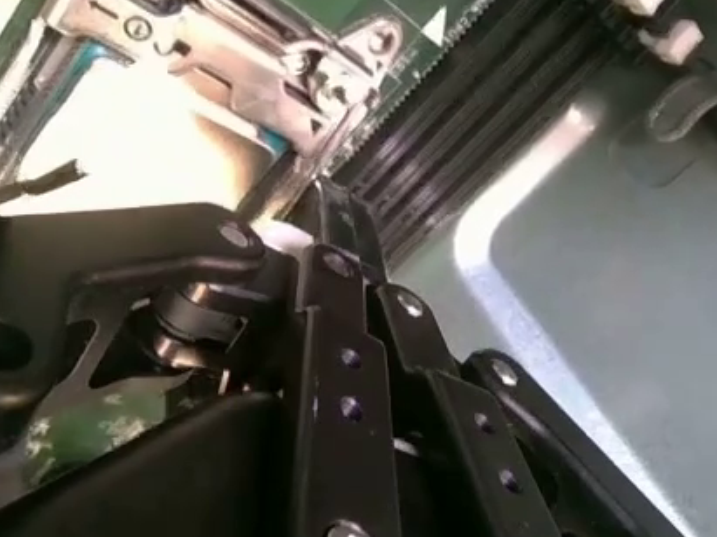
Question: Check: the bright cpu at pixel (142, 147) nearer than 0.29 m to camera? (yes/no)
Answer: yes

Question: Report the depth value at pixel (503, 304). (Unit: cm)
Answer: Looks like 18.2 cm.

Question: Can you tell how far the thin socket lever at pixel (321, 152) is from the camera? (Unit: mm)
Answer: Roughly 148 mm from the viewpoint.

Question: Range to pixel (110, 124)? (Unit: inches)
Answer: That's 4.7 in.

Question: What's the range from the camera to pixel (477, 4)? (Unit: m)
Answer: Estimated at 0.142 m.

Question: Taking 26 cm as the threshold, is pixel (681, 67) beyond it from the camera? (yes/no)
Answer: no

